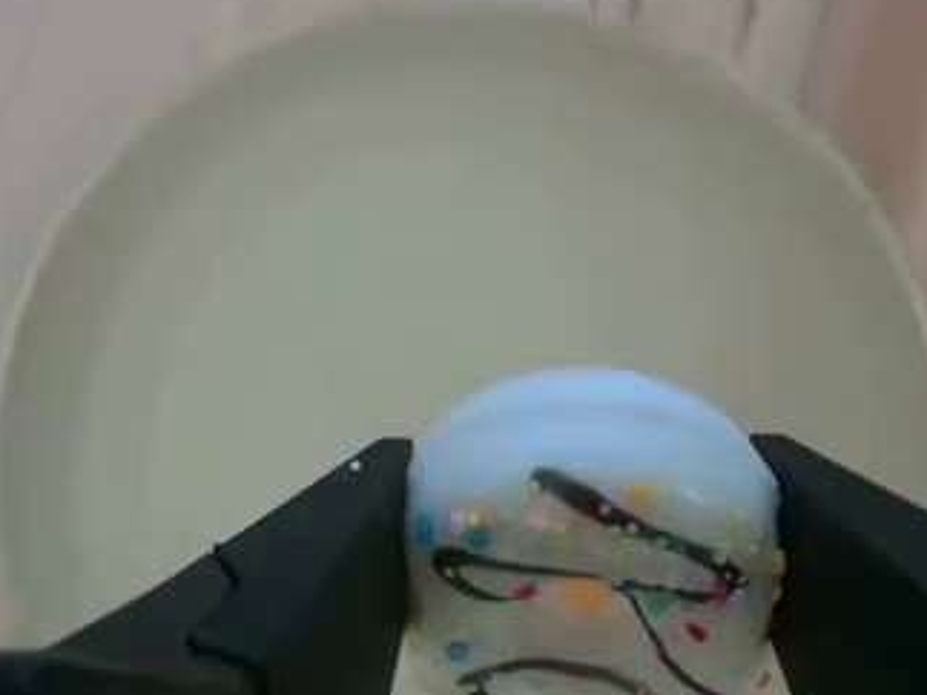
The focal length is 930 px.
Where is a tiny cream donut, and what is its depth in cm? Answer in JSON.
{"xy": [595, 558], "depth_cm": 8.7}
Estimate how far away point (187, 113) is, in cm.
19.5
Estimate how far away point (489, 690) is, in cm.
9.7
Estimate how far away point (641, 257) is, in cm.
20.7
